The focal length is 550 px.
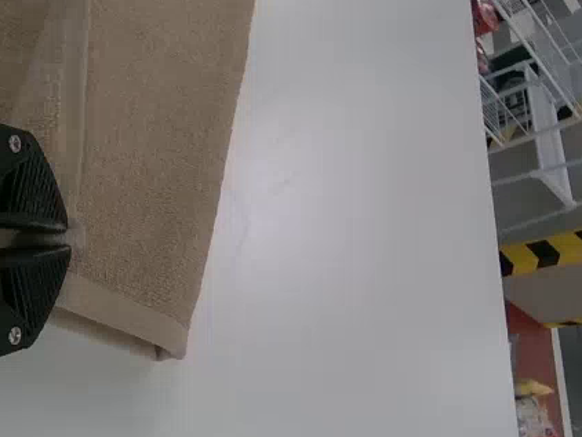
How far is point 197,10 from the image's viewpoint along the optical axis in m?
0.370

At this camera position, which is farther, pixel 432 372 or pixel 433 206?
pixel 433 206

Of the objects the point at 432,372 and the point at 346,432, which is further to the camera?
the point at 432,372

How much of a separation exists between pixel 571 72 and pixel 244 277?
100.02 inches

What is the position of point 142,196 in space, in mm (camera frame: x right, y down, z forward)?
(-81, -12, 294)

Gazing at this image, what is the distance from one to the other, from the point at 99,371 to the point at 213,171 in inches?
5.47

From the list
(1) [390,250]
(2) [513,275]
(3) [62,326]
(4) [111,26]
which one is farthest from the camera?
(2) [513,275]

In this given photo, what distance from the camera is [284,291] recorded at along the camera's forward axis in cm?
37.1

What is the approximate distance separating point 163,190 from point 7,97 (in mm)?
93

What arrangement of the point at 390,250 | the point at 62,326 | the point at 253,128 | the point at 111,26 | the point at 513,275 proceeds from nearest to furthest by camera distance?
the point at 62,326 → the point at 111,26 → the point at 253,128 → the point at 390,250 → the point at 513,275

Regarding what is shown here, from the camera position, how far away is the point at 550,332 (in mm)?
2969

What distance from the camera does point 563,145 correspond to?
242.9cm

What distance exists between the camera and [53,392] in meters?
0.234

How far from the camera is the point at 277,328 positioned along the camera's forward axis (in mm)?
354

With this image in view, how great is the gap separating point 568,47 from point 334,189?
8.184 ft

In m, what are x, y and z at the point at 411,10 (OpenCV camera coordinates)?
(0.148, -0.258, 0.692)

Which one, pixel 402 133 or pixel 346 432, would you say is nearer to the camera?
pixel 346 432

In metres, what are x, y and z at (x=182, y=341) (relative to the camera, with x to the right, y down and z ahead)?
(-0.058, 0.066, 0.287)

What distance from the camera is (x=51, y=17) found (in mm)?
286

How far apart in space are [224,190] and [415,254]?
23.0 centimetres

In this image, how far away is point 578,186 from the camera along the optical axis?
230.5cm

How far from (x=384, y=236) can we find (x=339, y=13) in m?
0.237

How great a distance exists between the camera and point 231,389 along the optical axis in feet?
1.018
